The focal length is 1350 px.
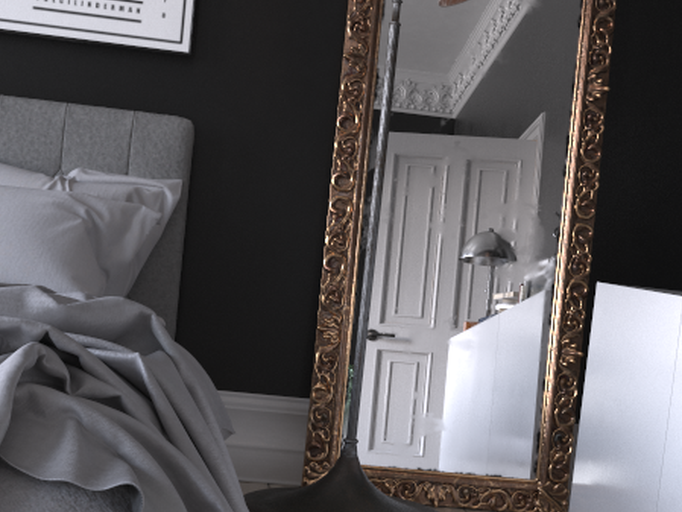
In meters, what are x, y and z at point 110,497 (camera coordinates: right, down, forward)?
(-0.39, 0.41, 2.30)

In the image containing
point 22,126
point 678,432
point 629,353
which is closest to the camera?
point 678,432

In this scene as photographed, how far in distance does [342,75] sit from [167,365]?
241 cm

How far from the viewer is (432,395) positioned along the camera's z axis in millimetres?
4892

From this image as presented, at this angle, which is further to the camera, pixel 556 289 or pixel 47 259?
pixel 556 289

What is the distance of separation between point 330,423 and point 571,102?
1478 mm

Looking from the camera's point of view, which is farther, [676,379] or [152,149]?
[152,149]

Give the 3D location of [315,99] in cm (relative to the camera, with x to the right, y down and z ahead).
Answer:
(-9, -57, 501)

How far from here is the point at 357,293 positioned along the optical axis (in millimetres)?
4893

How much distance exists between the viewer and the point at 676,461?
354cm

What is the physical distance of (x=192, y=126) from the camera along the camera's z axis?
485cm

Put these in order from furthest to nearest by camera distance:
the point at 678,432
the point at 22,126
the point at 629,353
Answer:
the point at 22,126, the point at 629,353, the point at 678,432

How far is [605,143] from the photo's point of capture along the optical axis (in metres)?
5.10

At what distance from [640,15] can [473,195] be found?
37.1 inches

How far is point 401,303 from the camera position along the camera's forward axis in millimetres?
4902

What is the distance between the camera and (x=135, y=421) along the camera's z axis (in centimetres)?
245

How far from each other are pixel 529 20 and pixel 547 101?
0.30 m

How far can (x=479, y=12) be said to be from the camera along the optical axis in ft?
16.4

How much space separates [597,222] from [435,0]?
102cm

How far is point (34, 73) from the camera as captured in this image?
16.2ft

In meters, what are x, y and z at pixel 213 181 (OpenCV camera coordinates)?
(-0.46, -0.27, 5.00)

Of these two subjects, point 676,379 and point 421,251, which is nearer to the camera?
point 676,379

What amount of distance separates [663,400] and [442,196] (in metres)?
1.47
